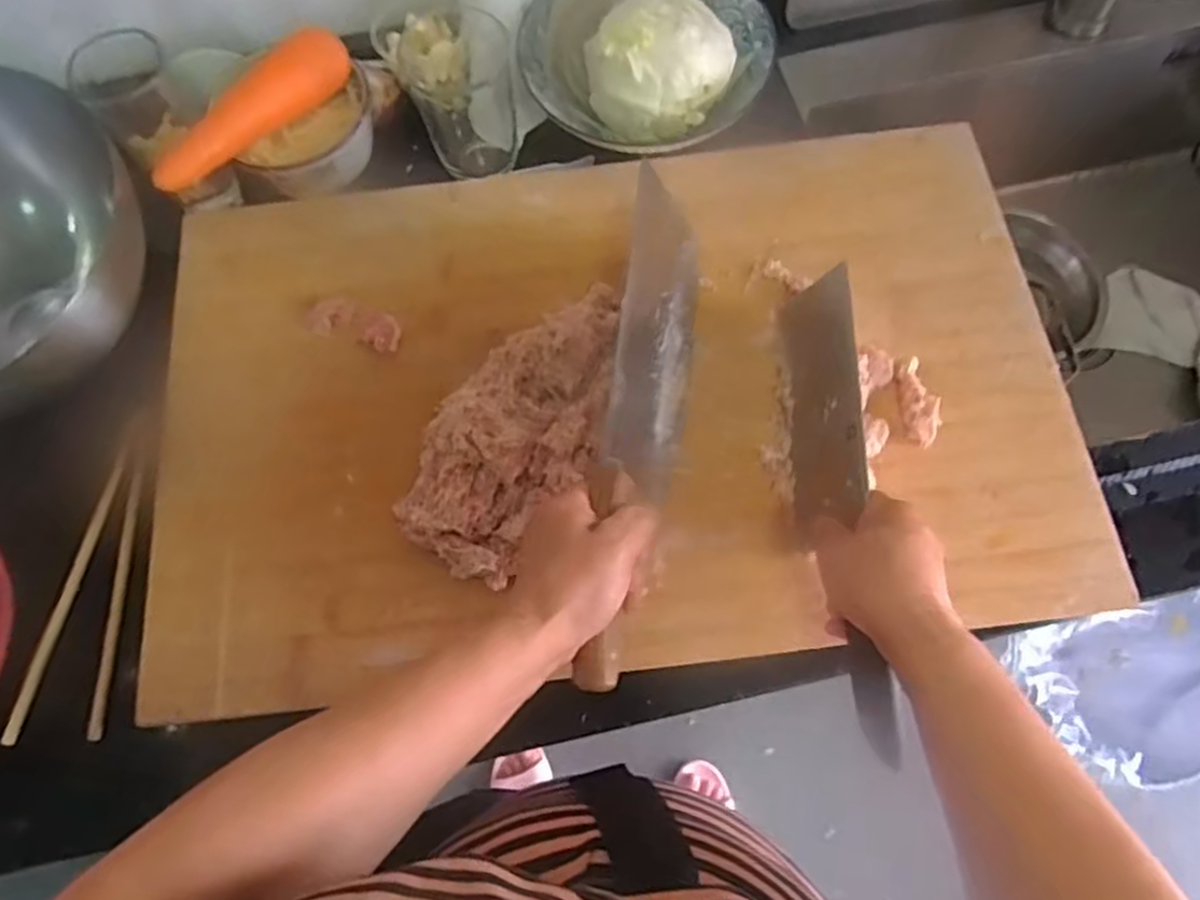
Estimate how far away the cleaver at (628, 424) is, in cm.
46.4
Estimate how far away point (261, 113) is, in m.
0.537
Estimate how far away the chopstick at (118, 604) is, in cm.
52.6
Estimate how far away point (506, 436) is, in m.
0.486
